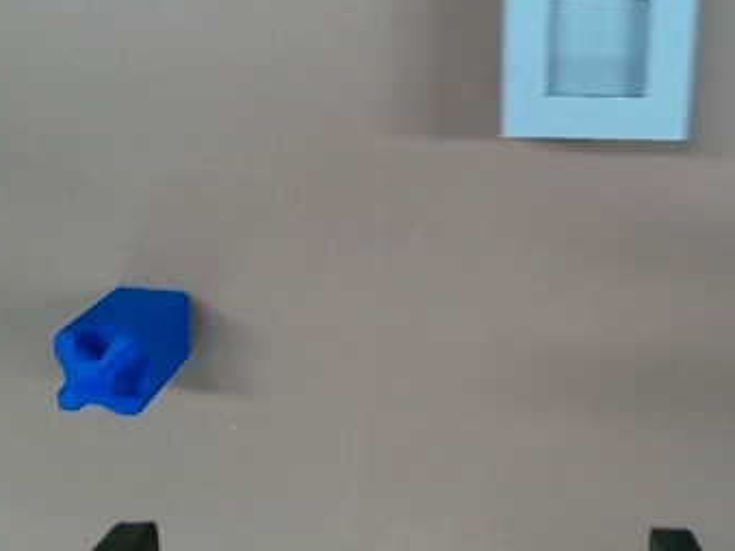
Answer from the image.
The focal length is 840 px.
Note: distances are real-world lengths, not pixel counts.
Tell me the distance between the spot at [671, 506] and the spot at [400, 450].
18.3 cm.
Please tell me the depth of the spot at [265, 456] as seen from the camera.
56.4 cm.
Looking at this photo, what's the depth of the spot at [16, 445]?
58.3 cm.
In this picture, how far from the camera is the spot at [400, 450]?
55.0 cm.
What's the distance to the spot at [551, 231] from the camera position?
49.4 cm.
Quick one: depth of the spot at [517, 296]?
50.9 cm.
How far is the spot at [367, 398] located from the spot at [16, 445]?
23.5 cm.
